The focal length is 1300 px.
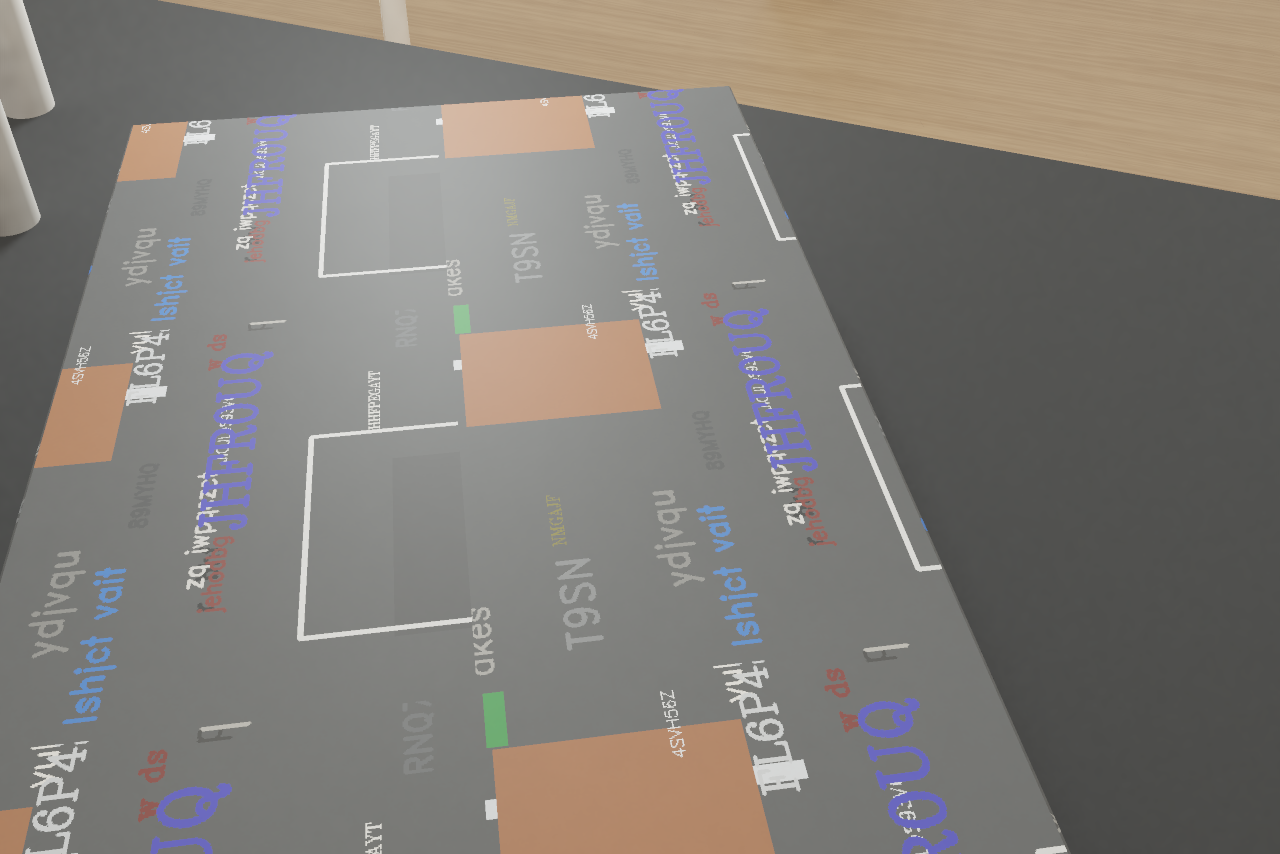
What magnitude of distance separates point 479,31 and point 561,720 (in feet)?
6.327

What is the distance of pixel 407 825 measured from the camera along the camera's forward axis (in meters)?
0.216

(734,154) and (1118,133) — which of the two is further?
(1118,133)

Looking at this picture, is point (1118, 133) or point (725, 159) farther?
point (1118, 133)

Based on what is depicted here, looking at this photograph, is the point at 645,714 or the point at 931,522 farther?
the point at 931,522

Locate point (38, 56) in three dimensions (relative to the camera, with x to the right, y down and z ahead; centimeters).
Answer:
(-23.4, -14.4, 50.5)

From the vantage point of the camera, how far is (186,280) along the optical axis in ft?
1.095

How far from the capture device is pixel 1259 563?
335 millimetres

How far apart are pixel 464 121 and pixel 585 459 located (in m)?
0.158

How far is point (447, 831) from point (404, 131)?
0.789 ft

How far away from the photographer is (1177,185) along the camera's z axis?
0.478 meters

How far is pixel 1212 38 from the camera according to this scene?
2020 millimetres

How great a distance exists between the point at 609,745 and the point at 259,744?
61mm

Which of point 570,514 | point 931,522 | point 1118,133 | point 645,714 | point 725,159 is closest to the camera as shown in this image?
point 645,714

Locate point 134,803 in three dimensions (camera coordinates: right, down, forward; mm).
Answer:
(-85, 63, 218)

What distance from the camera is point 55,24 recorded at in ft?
1.893

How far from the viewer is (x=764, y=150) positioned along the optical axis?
495 mm

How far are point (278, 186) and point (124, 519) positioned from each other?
0.133 m

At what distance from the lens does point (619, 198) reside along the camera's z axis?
1.198ft

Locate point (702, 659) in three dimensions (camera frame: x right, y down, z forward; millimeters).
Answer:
(12, 43, 242)

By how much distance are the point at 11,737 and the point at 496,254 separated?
0.554 feet

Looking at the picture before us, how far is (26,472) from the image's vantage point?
1.177ft

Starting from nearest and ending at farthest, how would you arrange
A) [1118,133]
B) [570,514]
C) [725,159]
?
1. [570,514]
2. [725,159]
3. [1118,133]
